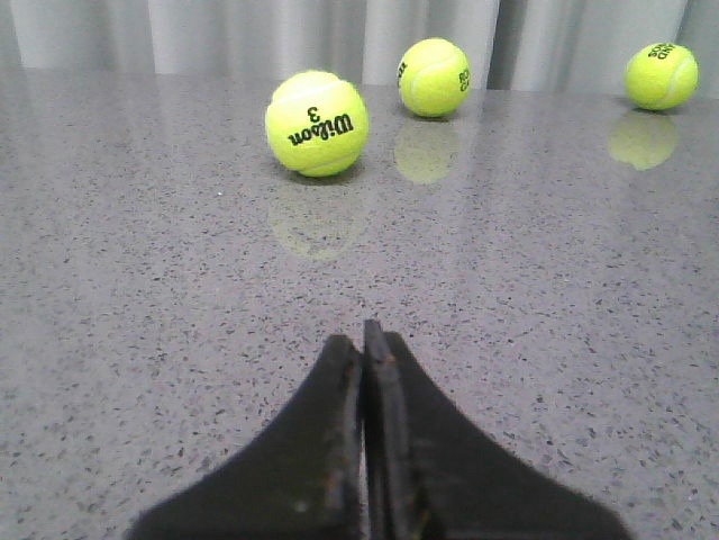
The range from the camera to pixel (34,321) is 23 cm.
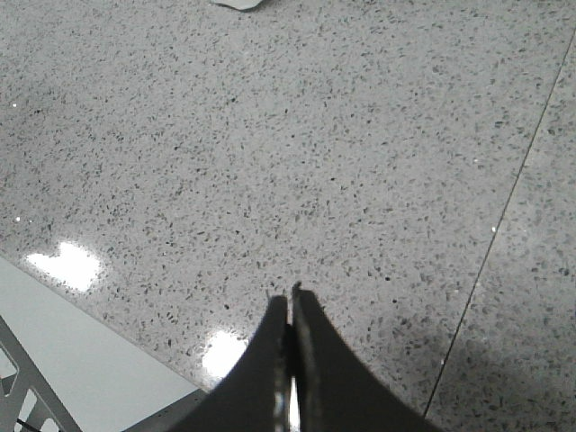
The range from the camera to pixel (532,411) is 17 cm.
